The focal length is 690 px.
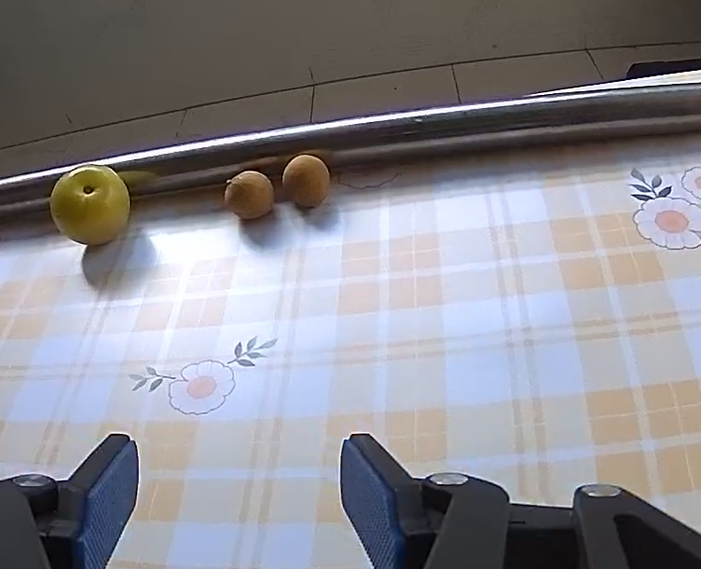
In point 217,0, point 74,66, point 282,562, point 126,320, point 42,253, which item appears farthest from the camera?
point 74,66

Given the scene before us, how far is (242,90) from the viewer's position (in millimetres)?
1470

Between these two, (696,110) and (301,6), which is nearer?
(696,110)

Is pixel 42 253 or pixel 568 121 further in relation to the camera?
pixel 42 253

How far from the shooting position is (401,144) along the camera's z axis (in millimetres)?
383

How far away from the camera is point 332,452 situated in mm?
268

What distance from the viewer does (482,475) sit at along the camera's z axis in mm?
249

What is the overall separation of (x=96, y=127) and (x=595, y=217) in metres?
1.44

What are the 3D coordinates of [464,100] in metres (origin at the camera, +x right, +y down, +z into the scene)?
(0.228, -0.354, 1.311)

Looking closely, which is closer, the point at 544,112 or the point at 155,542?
the point at 155,542

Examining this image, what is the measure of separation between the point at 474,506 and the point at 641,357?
20.6 centimetres

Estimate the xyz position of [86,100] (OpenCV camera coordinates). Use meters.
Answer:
(-0.599, -0.430, 1.484)

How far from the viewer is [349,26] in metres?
1.36

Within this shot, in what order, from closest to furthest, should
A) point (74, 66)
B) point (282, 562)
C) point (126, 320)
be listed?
point (282, 562) → point (126, 320) → point (74, 66)

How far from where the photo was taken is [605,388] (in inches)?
10.38

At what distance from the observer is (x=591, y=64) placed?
1.32 metres

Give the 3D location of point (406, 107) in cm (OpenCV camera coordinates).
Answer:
(11.6, -34.3, 133.0)

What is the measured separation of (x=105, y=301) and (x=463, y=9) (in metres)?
1.17

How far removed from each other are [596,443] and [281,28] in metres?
1.28

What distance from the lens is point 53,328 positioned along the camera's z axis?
349 mm

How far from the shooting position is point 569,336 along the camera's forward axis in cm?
28.5

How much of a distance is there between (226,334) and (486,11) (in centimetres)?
119.6

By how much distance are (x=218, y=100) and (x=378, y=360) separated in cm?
130.3
